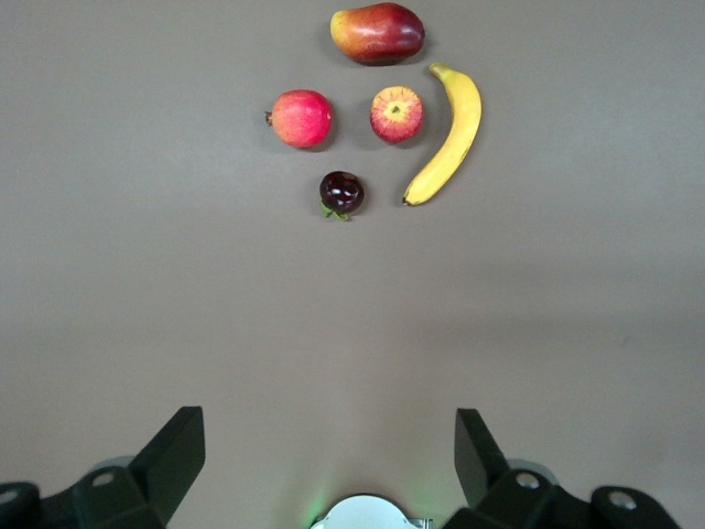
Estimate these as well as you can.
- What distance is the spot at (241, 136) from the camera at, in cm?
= 61.6
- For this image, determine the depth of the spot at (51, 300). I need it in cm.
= 68.1
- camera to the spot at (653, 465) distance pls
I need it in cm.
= 65.9
